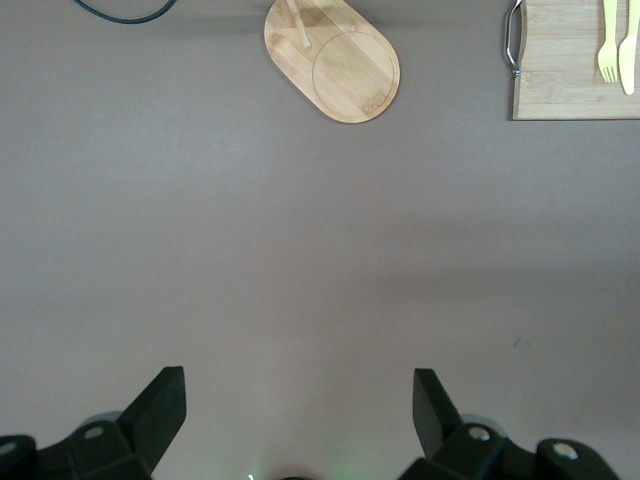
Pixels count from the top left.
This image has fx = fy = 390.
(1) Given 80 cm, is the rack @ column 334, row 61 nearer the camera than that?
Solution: Yep.
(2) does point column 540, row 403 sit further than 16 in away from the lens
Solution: Yep.
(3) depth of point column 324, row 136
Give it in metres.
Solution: Point column 324, row 136 sits about 0.592 m away.
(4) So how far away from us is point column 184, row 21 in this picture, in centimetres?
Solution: Estimated at 56.6 cm.
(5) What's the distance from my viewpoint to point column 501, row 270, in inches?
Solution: It's roughly 24.6 in from the lens.
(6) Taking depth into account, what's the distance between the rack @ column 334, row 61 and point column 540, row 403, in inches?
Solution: Just about 25.9 in.
